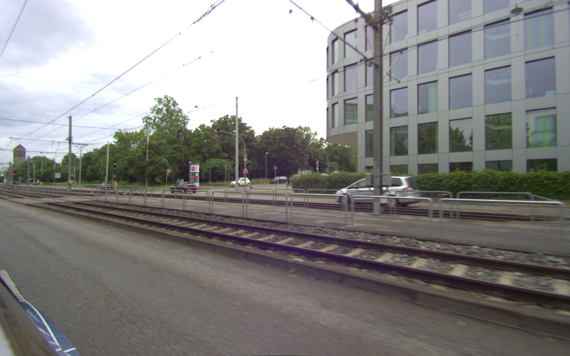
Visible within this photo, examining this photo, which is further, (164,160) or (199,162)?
(199,162)

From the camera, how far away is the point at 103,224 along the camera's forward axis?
9882 millimetres

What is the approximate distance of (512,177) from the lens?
1808 cm

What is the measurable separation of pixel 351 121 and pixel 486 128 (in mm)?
12025

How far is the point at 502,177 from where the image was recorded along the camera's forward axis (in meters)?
17.9

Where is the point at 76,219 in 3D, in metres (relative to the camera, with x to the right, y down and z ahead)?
(-7.87, 1.58, 11.43)

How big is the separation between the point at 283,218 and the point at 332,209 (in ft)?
13.6

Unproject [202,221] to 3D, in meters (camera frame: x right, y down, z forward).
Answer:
(-2.85, 1.58, 10.78)

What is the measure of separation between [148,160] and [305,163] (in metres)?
33.8

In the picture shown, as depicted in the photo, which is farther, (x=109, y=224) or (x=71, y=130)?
(x=71, y=130)

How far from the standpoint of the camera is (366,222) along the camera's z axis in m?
8.67

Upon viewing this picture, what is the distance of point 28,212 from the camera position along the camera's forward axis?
14287 mm

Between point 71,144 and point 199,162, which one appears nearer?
point 71,144

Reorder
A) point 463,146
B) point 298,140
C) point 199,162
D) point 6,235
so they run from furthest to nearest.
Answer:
1. point 298,140
2. point 199,162
3. point 463,146
4. point 6,235

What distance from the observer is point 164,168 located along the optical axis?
5310 centimetres

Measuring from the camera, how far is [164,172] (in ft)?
175

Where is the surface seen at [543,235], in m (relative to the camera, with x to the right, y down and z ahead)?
(5.70, 1.23, 6.44)

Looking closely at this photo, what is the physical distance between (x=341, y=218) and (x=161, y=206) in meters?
9.86

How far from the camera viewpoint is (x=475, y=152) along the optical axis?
2349 centimetres

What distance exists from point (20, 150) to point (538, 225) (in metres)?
54.0

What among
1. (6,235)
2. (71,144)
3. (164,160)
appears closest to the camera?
(6,235)

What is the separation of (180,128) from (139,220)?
202 ft

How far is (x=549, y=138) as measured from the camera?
20.8m
